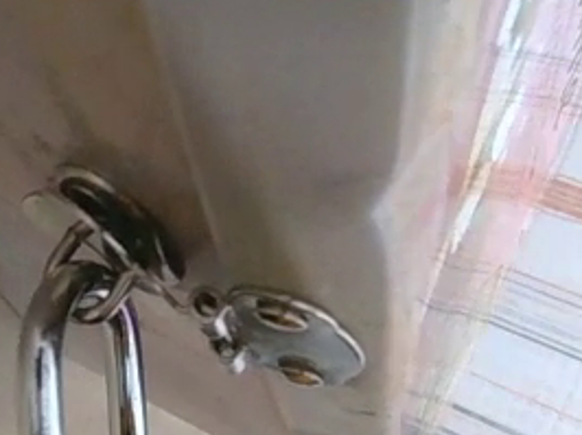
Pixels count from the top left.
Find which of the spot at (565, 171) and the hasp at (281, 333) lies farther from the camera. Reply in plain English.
My answer is the spot at (565, 171).
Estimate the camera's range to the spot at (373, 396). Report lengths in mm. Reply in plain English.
The spot at (373, 396) sits about 94 mm away.
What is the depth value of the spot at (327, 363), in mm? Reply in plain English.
Estimated at 85 mm.
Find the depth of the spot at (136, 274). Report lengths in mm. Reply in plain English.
That's 86 mm.
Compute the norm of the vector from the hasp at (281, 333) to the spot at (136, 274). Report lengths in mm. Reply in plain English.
It's about 16 mm.
